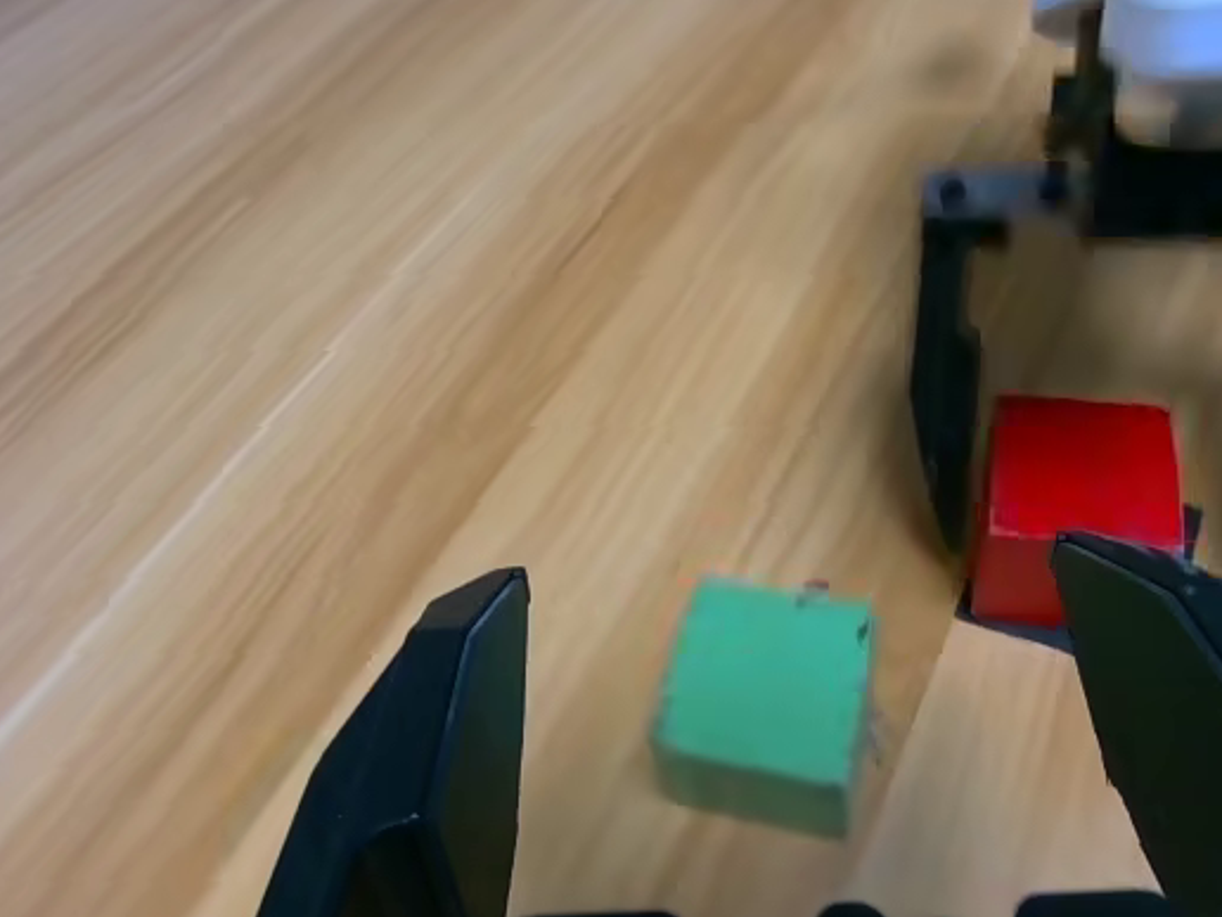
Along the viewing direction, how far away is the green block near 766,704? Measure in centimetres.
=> Around 19 cm
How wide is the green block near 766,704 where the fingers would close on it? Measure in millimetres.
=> Around 43 mm
